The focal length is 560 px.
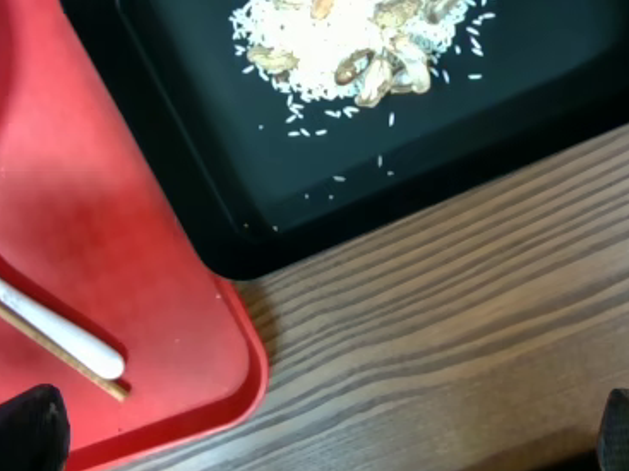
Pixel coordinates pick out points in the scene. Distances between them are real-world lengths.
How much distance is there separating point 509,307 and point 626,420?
248 millimetres

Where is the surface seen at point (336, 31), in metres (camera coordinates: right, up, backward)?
(0.012, 0.105, -0.283)

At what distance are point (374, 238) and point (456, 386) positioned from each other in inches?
4.27

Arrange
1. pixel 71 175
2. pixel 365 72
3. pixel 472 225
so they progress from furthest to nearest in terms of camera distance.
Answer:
pixel 71 175
pixel 472 225
pixel 365 72

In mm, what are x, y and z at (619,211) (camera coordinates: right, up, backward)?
(168, 13, -299)

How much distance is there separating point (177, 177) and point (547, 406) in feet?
0.86

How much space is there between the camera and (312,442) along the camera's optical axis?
1.228 feet

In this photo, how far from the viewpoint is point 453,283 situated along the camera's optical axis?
1.068 ft

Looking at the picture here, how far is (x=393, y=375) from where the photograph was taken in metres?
0.35

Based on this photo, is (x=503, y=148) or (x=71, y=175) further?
(x=71, y=175)

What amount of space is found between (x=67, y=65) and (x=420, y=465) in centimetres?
32.9

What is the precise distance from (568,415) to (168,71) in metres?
0.31

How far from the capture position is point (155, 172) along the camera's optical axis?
290 millimetres

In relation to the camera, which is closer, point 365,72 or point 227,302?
point 365,72

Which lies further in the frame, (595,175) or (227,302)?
(227,302)

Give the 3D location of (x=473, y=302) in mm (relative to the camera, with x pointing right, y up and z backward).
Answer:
(94, -39, -327)

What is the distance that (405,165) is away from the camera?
0.30m

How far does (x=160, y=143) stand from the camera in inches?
11.86

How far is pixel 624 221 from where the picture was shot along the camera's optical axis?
300 mm

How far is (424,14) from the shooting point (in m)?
0.27

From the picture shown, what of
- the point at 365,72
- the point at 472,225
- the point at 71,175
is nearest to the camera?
the point at 365,72

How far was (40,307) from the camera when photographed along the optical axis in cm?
36.3

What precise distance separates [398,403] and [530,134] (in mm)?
184
